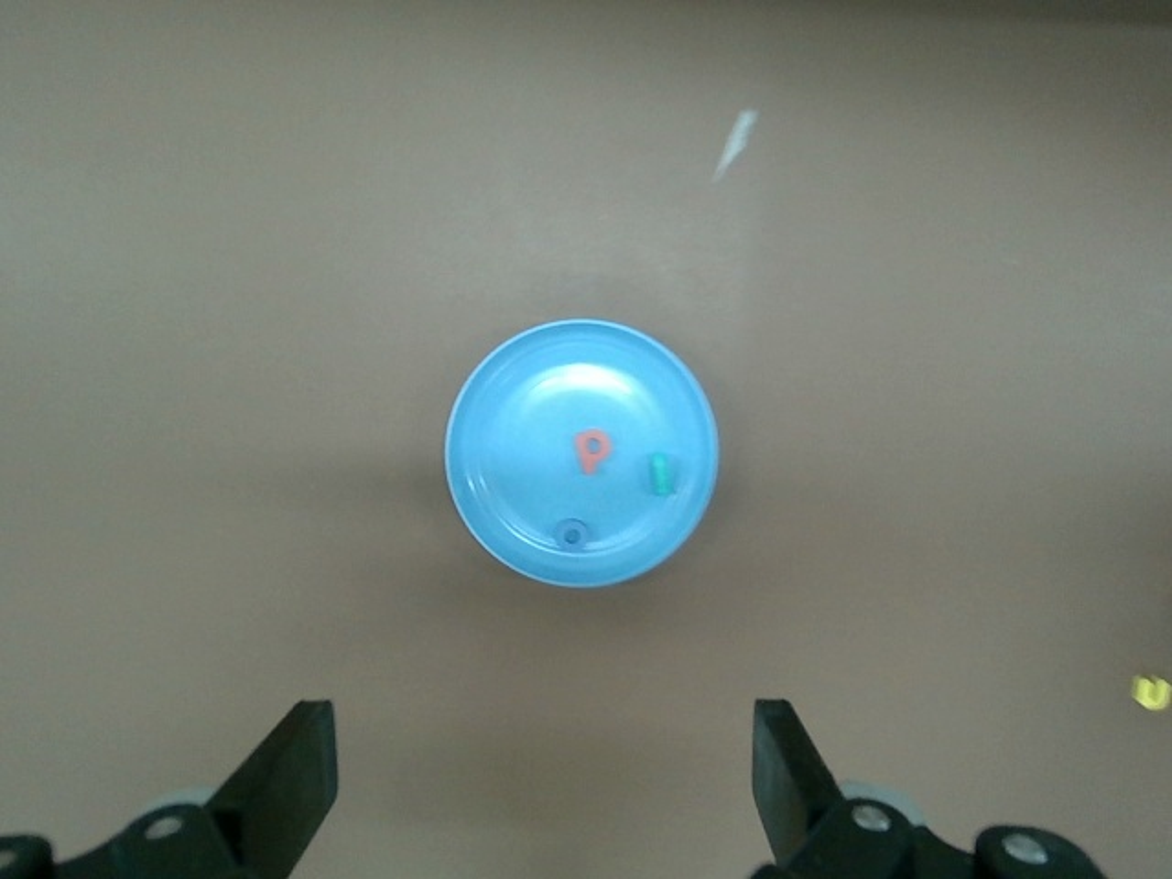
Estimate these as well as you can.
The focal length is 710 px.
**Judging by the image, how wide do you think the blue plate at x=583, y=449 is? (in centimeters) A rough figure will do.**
Around 20 cm.

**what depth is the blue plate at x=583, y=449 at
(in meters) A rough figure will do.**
Around 0.54 m.

